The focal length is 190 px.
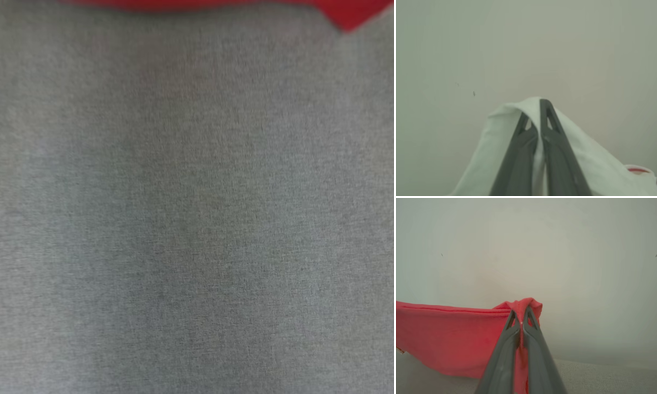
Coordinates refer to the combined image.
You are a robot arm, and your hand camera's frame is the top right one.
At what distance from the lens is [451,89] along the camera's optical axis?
343 mm

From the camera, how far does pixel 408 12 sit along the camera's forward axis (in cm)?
30.9

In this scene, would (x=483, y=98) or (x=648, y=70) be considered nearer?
(x=483, y=98)

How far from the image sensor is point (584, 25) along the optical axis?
0.410 meters

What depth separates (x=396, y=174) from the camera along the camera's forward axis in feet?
1.101

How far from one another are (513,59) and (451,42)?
115 millimetres

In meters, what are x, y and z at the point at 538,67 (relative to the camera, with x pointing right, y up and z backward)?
(0.025, 0.063, -0.392)

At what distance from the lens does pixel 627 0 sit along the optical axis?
1.425ft

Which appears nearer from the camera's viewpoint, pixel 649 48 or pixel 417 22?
pixel 417 22

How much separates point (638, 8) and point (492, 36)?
1.180 feet

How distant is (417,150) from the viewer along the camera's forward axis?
13.41 inches

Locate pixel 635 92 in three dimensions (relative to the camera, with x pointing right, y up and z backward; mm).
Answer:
(290, 15, -496)

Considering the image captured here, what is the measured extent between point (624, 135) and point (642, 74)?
0.168 metres

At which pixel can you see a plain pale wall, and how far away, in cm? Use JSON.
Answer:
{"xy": [396, 28], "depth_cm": 30.3}

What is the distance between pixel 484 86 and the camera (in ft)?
1.189

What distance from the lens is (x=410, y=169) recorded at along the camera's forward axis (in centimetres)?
34.2

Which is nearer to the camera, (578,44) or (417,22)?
(417,22)

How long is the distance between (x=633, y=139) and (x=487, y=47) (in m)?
0.462
